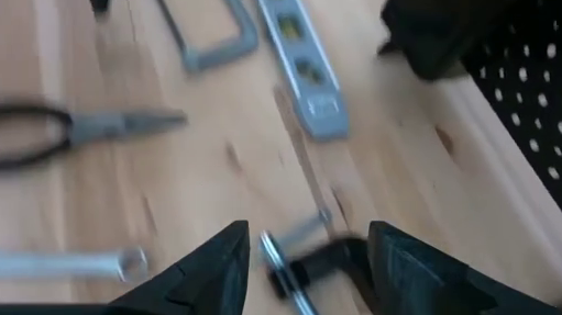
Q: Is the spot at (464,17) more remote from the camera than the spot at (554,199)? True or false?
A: False.
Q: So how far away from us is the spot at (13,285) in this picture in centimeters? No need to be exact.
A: ~21 centimetres.
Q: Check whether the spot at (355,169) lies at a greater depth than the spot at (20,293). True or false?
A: True.
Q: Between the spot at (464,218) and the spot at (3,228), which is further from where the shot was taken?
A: The spot at (464,218).
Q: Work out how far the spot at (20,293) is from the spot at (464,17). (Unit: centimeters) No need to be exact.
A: ~32 centimetres.
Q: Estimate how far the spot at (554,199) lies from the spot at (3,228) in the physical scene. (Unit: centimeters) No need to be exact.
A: ~40 centimetres.
